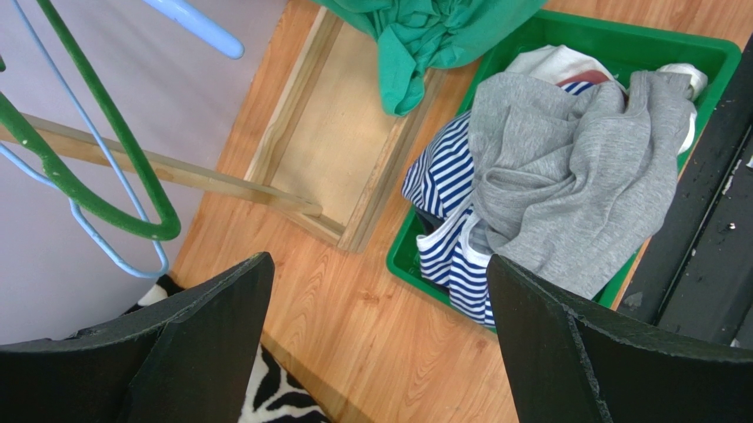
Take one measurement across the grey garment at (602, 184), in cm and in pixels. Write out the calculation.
True size ~ 16.2 cm
Edges: (474, 185), (675, 184)
Size in the image = sqrt((675 - 474)**2 + (185 - 184)**2) = 201 px
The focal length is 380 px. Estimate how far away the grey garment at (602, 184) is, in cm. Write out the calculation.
Distance from the camera = focal length * true size / size in the image = 380 * 16.2 / 201 = 30.6 cm
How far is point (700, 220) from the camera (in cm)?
41.7
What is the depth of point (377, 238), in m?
0.577
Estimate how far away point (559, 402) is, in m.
0.089
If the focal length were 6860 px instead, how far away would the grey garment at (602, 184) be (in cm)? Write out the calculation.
Distance from the camera = focal length * true size / size in the image = 6860 * 16.2 / 201 = 552.9 cm
